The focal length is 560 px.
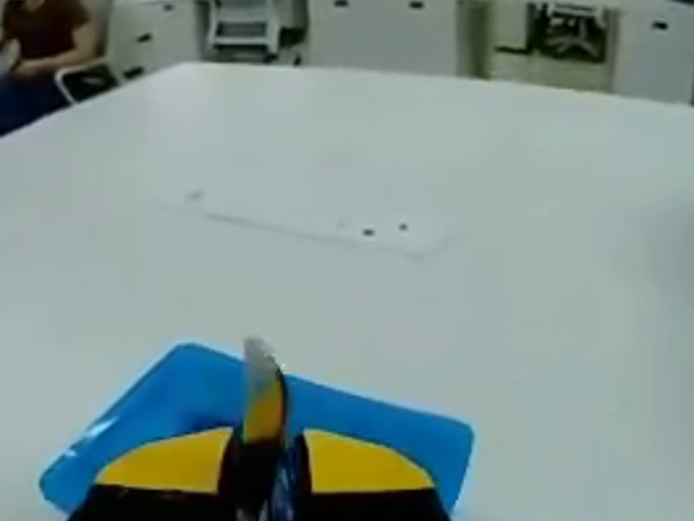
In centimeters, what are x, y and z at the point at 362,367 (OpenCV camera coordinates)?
(1.1, 7.1, 36.3)

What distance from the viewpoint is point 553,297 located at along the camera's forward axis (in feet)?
1.367

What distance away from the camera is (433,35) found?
2299mm

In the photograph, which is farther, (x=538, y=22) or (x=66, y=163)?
(x=538, y=22)

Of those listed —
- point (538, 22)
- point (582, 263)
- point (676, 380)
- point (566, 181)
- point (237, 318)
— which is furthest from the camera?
point (538, 22)

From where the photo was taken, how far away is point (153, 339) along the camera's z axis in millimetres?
383

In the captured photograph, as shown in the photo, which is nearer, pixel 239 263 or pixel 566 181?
pixel 239 263

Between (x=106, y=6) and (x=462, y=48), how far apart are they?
1.578m

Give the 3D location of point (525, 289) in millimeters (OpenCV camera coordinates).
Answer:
(142, 27, 427)

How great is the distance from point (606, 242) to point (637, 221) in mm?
63

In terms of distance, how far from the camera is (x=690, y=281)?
414 millimetres

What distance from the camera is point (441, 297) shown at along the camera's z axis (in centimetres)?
42.4

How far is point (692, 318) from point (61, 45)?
2.088 m

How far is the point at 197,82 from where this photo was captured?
96.9cm

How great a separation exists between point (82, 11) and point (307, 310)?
187.4cm

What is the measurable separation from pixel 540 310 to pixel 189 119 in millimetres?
607

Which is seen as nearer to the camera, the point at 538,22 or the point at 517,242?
the point at 517,242

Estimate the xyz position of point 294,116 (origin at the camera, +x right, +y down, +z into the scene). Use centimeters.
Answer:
(-7.5, -21.0, 78.8)

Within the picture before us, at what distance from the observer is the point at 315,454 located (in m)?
0.104

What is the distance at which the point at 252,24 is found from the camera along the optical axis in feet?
8.426

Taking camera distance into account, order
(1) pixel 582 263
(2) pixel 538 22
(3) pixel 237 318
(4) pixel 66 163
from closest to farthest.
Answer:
(3) pixel 237 318, (1) pixel 582 263, (4) pixel 66 163, (2) pixel 538 22

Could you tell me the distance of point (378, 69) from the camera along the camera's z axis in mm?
2477

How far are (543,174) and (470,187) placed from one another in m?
0.095
